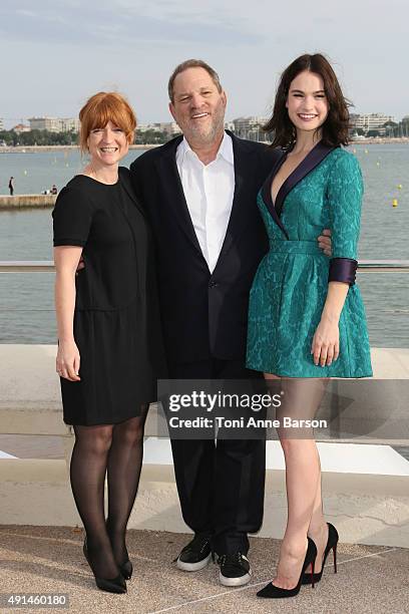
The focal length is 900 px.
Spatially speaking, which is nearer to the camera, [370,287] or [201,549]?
[201,549]

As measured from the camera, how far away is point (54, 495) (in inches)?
132

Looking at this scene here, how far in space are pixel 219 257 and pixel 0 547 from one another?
1.30 meters

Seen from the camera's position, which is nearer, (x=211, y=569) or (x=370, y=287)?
(x=211, y=569)

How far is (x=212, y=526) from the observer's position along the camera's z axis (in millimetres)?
3092

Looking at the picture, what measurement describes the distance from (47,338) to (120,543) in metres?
6.41

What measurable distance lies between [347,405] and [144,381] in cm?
75

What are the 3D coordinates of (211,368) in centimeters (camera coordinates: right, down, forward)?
(2, 20, 293)

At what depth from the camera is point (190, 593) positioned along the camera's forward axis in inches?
111

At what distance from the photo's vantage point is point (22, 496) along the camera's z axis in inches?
132

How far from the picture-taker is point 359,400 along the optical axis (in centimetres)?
309

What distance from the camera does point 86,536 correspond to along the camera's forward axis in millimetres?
2830

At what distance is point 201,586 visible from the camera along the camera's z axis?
2.86 meters

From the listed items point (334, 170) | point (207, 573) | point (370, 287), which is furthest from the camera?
point (370, 287)

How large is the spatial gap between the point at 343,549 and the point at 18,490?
1.22m

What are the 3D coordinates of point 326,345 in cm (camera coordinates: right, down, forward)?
(34, 11, 251)

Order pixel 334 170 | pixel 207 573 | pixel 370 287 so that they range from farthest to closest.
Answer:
pixel 370 287
pixel 207 573
pixel 334 170

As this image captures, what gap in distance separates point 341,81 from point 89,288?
3.14 feet

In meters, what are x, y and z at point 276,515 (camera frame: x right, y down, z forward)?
(0.26, 0.75, 3.23)

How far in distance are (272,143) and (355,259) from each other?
523 millimetres

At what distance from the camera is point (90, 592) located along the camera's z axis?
280 cm

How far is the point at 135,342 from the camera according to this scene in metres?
2.76

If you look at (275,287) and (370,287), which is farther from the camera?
(370,287)
